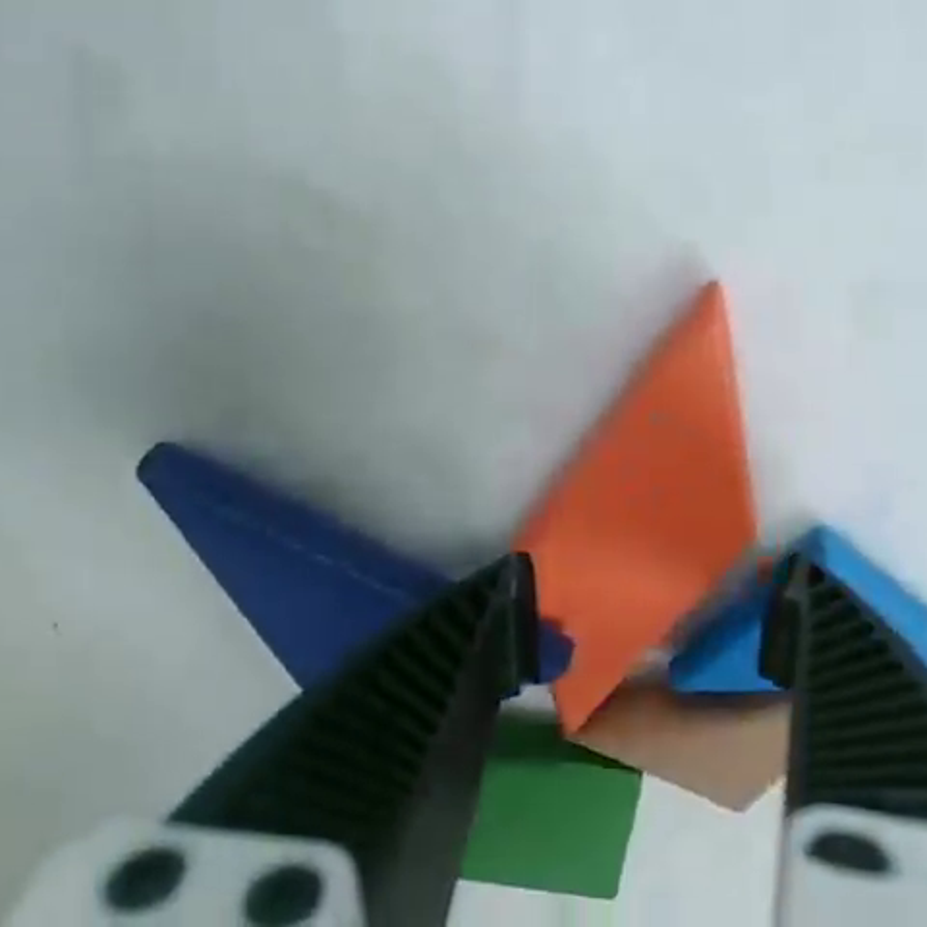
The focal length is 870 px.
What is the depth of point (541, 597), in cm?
12.7
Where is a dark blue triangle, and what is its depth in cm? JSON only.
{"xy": [317, 588], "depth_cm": 12.3}
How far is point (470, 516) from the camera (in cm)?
12.9
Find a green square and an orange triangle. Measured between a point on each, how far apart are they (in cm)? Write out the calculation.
Green square: at (559, 806), depth ≈ 14.4 cm
Orange triangle: at (644, 522), depth ≈ 12.1 cm
Difference in the image plane ≈ 5.0 cm
Depth difference = 14.4 - 12.1 = 2.3 cm
Straight-line distance = √(difference in the image plane² + depth difference²) = √(5.0² + 2.3²) = 5.5 cm
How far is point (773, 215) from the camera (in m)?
0.10
